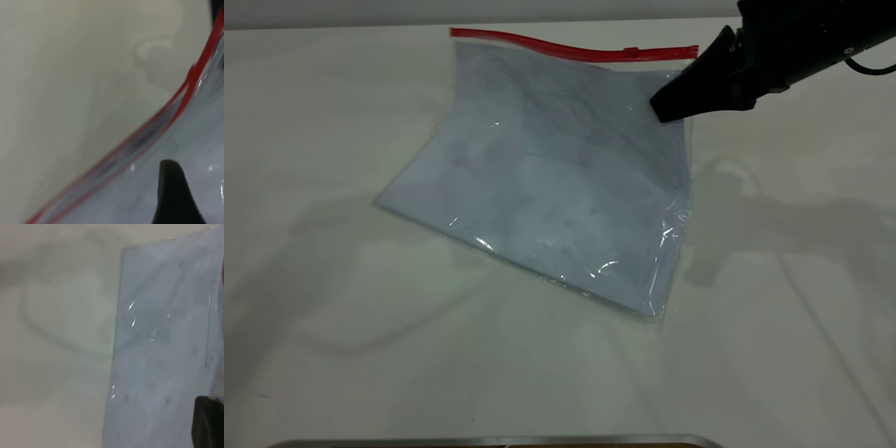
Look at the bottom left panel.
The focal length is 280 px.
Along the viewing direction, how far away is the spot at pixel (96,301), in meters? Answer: 0.379 meters
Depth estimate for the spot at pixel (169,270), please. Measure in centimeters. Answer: 38.1 centimeters
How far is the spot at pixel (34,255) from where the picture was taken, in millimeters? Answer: 470 millimeters
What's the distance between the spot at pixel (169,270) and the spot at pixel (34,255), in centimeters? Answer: 22.7 centimeters
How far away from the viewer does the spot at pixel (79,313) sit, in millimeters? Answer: 379 millimeters
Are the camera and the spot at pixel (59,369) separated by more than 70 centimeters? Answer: no
